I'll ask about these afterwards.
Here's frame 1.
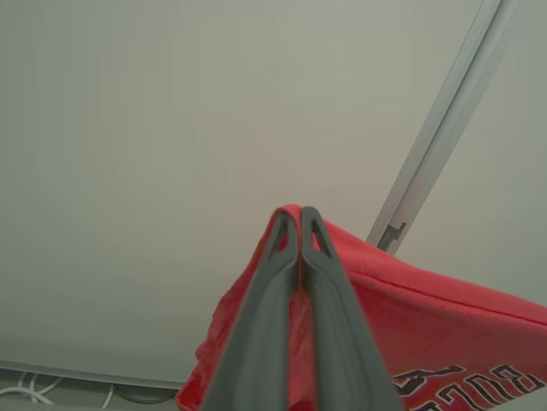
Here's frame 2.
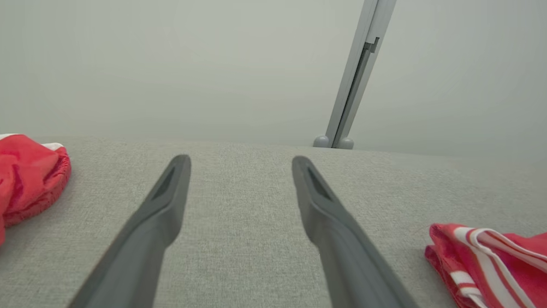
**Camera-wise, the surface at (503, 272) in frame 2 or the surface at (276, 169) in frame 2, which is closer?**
the surface at (503, 272) in frame 2

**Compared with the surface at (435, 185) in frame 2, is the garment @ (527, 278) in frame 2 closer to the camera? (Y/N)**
Y

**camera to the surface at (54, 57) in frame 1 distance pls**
It's 33.5 centimetres away.

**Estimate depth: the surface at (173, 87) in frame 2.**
61.5 centimetres or so.

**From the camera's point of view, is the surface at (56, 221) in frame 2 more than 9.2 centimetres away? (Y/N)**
Y

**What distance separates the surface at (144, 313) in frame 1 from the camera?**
It's roughly 47.7 centimetres from the lens.

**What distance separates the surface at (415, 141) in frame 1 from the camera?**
Maybe 40.1 centimetres.

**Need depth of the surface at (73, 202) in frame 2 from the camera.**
Roughly 24.4 centimetres.

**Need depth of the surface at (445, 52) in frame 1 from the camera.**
Depth: 35.8 centimetres.

